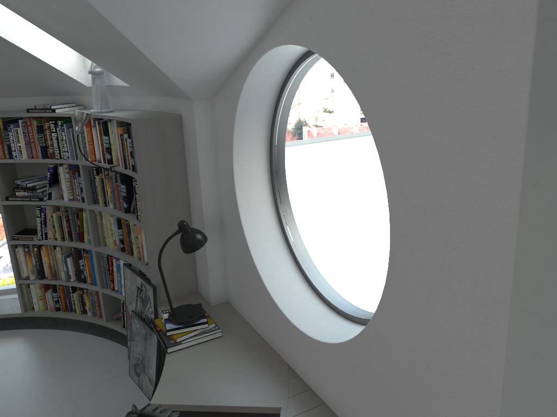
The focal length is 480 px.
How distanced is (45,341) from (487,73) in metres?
4.45

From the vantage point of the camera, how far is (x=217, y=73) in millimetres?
2738

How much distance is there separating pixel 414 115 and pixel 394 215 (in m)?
0.38

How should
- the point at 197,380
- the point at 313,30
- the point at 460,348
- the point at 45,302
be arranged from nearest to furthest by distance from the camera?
the point at 460,348, the point at 313,30, the point at 197,380, the point at 45,302

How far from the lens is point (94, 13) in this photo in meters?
1.90

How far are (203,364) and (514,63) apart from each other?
7.64ft

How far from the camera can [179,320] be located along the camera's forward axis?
306cm

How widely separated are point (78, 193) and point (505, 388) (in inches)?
144

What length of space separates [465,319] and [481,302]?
3.8 inches

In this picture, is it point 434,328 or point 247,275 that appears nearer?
point 434,328

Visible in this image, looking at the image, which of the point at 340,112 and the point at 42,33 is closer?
the point at 42,33

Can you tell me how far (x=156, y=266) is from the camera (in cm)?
351

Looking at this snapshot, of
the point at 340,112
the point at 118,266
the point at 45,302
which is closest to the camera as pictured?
the point at 118,266

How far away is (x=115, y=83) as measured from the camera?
377cm

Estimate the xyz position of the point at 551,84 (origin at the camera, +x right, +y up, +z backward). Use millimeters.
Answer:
(706, 284, -1248)

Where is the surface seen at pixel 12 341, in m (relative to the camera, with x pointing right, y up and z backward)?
(-2.45, -1.36, -4.44)

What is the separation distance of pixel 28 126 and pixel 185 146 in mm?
1618

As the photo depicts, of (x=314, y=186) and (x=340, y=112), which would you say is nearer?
(x=314, y=186)

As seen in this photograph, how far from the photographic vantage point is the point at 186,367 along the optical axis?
2.80 meters

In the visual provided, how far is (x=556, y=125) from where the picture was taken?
130 centimetres

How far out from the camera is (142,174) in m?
3.31

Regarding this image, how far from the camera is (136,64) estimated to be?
276 cm

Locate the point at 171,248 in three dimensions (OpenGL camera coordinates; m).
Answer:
(-0.79, -0.40, -3.54)
